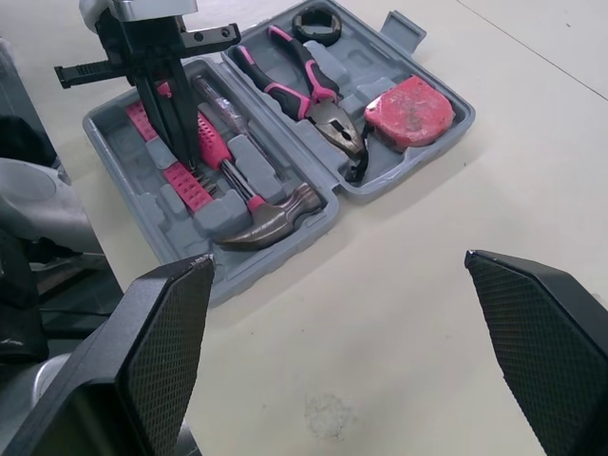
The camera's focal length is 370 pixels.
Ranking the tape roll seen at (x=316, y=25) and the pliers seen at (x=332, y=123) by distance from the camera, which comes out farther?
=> The tape roll.
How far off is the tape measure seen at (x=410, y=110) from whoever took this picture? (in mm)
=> About 281 mm.
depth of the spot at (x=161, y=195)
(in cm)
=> About 27.3 cm.
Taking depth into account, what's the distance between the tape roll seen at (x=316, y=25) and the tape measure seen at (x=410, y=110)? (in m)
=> About 0.141 m.
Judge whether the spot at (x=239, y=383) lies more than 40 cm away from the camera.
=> No.
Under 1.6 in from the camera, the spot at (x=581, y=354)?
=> No.
